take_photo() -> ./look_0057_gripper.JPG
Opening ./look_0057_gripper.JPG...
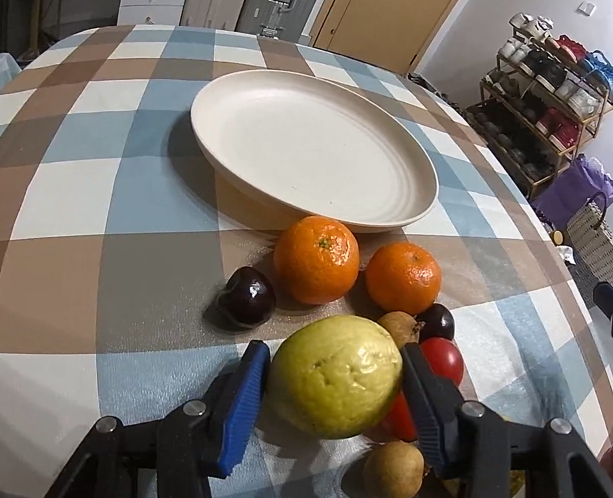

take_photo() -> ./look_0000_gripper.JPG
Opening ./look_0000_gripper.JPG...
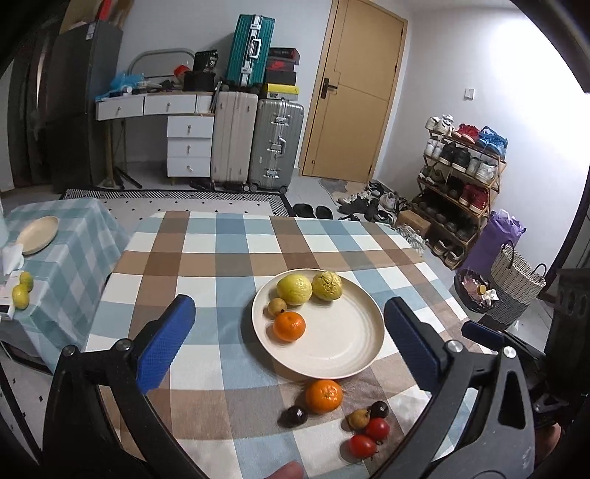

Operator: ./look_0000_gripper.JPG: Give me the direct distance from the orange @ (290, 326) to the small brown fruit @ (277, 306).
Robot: roughly 4.0cm
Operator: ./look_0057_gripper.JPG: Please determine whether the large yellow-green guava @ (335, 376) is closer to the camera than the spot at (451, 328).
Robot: yep
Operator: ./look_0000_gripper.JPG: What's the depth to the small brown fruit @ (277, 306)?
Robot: About 30.3cm from the camera.
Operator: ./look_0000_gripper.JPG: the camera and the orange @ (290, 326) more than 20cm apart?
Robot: yep
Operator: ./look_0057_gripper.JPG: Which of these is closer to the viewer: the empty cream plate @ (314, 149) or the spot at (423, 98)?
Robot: The empty cream plate @ (314, 149), it seems.
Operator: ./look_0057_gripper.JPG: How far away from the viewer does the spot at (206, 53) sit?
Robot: Around 31.3cm.
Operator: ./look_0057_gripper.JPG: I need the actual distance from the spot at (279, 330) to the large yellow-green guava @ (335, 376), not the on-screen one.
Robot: Somewhere around 5.9cm.
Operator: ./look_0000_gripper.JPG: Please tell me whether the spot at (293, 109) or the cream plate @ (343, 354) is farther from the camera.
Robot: I'd go with the spot at (293, 109).
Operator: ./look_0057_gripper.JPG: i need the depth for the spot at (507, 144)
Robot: About 134.6cm.
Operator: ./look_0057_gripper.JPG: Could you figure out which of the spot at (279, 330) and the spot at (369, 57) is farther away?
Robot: That's the spot at (369, 57).
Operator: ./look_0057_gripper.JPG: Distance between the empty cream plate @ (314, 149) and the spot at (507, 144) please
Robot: It comes to 160.3cm.
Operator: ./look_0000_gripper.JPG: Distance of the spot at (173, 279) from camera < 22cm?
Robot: nope
